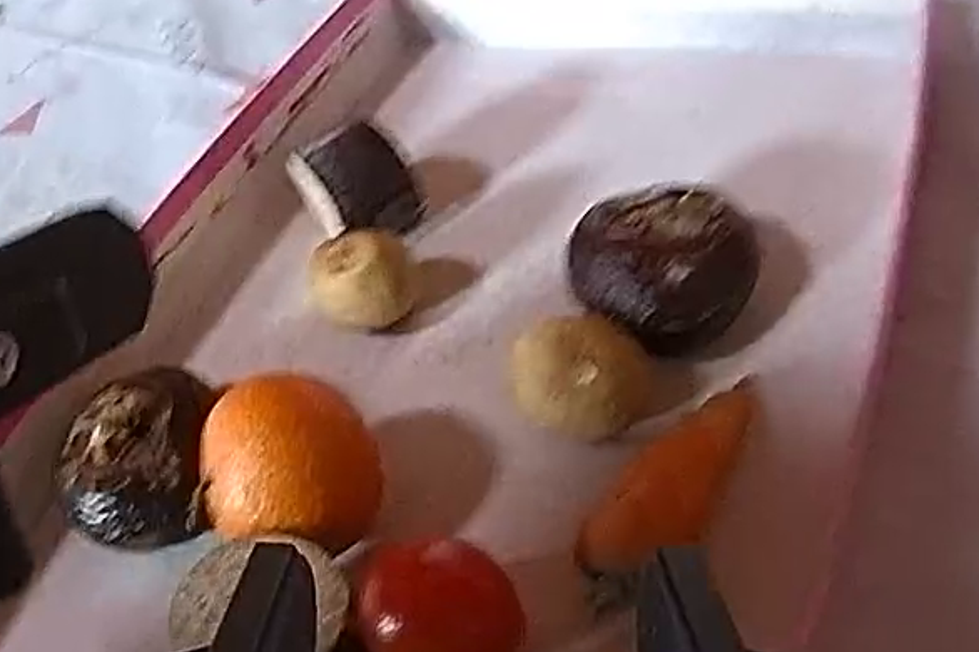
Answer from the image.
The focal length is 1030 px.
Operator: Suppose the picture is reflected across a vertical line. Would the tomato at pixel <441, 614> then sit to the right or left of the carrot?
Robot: right
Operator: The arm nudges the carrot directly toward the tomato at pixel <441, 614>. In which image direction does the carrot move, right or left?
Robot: left
